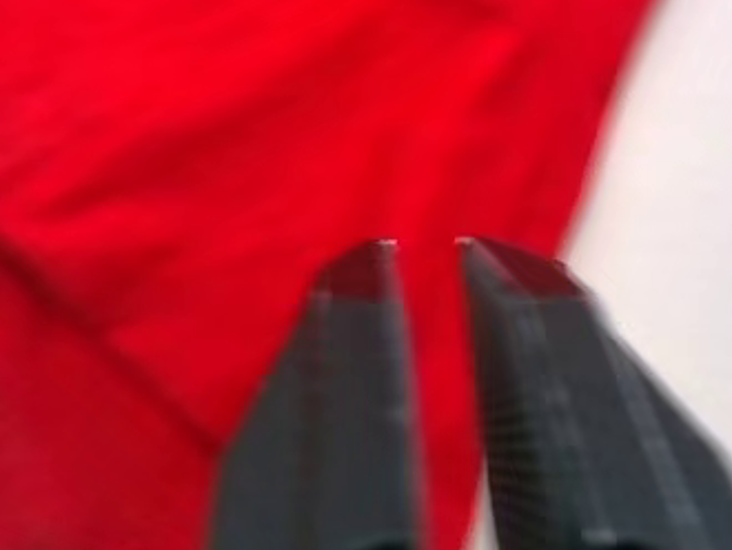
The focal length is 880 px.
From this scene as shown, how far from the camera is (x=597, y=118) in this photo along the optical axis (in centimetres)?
15.4

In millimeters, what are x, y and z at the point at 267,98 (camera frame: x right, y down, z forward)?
(-17, -31, 152)

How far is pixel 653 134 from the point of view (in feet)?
0.533

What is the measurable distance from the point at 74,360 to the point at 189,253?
0.025 metres

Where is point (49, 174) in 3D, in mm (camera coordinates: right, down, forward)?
(-53, -17, 144)

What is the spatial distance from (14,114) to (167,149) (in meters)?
0.030

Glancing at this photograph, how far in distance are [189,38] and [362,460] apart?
113 millimetres

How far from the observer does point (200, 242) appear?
14.4 centimetres

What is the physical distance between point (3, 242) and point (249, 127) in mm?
46

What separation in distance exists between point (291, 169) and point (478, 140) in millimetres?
32

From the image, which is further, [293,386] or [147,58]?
[147,58]

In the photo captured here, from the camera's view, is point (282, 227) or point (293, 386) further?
point (282, 227)

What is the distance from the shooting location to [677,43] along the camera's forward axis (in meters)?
0.169

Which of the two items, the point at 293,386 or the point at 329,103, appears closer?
the point at 293,386

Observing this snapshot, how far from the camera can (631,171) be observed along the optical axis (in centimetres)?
15.9

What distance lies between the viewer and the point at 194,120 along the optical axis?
0.149 meters

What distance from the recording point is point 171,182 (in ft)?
0.481

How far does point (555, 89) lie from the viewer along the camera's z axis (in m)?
0.153

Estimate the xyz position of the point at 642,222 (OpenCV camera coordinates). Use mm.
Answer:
(49, -10, 157)

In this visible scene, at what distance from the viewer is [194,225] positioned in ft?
0.476

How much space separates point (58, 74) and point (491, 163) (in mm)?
79
